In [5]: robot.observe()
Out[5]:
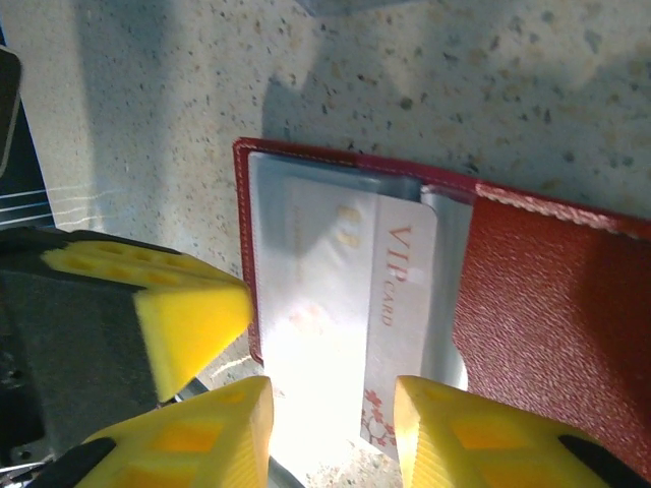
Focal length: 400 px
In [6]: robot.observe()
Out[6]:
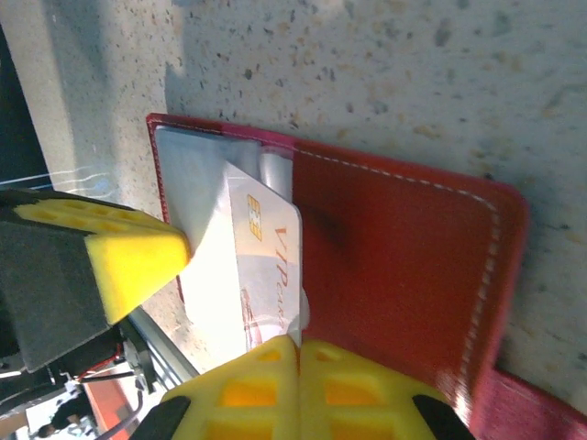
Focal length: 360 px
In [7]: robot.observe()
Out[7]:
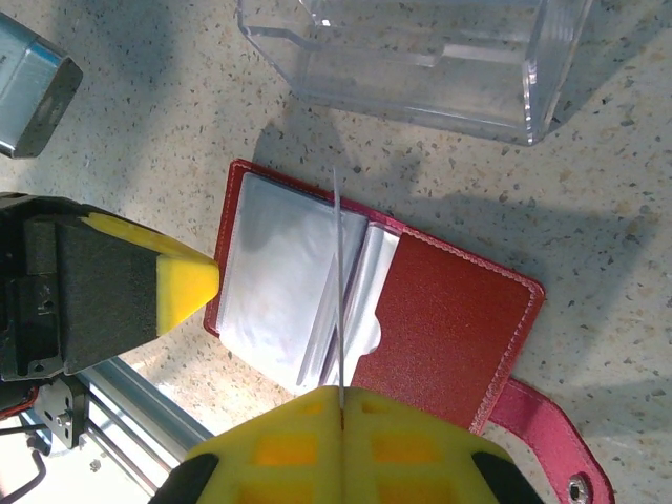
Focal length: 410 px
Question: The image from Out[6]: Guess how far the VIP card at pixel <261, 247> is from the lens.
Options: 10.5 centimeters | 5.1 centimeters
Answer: 10.5 centimeters

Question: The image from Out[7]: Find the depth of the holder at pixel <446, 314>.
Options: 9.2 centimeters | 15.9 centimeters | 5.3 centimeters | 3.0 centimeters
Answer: 15.9 centimeters

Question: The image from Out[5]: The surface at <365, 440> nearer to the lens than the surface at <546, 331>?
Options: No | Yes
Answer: No

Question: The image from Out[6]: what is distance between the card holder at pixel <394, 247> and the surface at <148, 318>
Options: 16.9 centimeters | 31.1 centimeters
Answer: 31.1 centimeters

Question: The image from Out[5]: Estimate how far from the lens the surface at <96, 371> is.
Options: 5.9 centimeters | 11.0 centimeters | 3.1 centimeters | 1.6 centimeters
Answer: 11.0 centimeters

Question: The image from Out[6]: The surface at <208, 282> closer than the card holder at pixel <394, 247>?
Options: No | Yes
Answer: No

